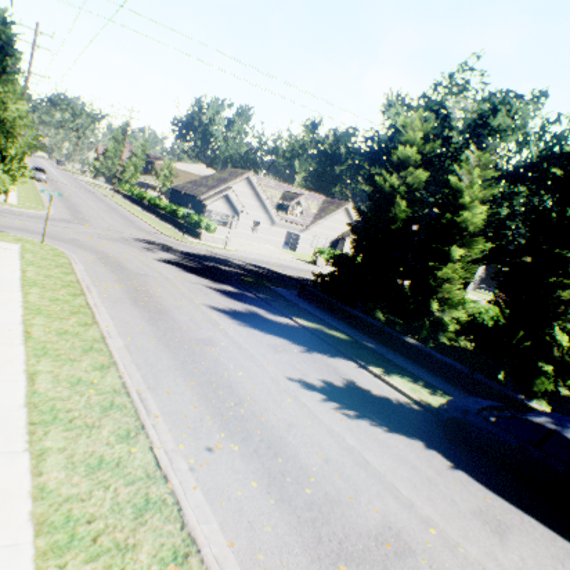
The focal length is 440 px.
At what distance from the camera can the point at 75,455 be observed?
6670 millimetres

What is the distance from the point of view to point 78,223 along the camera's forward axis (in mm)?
28896

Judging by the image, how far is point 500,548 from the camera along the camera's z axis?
8.07 metres

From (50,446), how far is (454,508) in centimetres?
742

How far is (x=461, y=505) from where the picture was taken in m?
9.05

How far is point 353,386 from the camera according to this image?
13839mm

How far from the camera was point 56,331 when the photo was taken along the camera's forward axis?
1086 centimetres

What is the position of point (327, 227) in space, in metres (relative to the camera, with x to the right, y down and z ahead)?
(5.24, -7.46, 57.65)

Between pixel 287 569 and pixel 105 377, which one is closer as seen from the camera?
pixel 287 569

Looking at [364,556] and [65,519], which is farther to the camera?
[364,556]

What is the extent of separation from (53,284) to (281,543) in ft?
38.6

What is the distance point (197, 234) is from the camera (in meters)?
38.9

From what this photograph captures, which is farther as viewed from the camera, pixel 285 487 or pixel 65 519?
pixel 285 487

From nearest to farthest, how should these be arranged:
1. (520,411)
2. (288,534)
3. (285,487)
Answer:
(288,534)
(285,487)
(520,411)

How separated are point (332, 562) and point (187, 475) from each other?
2.56 m

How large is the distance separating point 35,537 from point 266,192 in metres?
51.7

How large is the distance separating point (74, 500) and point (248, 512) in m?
2.58

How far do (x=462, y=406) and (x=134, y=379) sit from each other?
8.29 meters

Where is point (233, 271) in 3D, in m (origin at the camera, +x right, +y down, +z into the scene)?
(-3.36, -0.84, 27.73)

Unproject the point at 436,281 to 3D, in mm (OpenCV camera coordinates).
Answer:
(6378, -166, 19475)

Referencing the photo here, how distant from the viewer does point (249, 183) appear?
50078 millimetres

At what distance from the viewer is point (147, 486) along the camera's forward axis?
655 centimetres

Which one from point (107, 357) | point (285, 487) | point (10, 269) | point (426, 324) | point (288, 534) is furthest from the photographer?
point (426, 324)
